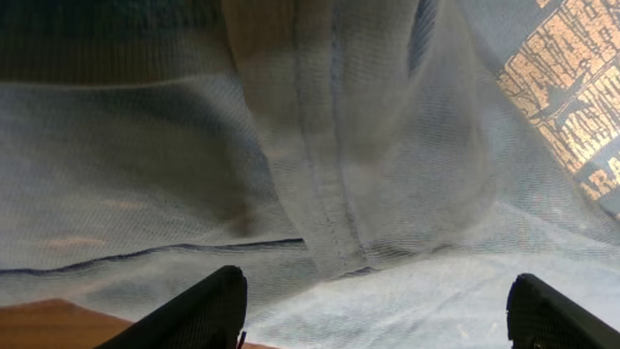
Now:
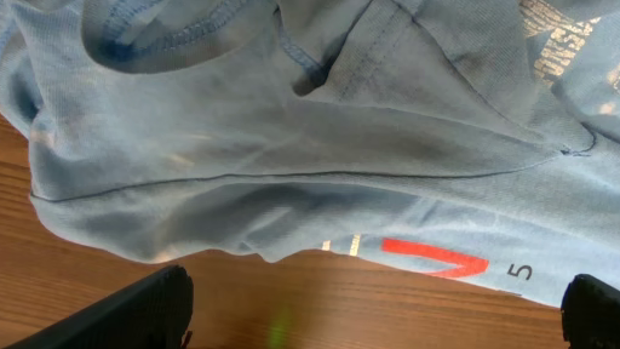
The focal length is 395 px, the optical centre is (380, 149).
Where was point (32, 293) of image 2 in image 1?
out of view
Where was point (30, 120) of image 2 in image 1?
out of view
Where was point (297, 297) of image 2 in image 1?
out of view
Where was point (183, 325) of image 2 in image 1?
on the gripper
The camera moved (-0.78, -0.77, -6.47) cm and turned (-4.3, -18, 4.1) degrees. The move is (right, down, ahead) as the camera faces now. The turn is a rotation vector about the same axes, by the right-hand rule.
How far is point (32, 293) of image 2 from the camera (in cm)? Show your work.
Same point in image 1: out of view, so can't triangulate
Estimated depth ≈ 27.6 cm
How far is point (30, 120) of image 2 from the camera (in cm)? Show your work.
Same point in image 1: out of view, so can't triangulate
Estimated depth ≈ 17.6 cm
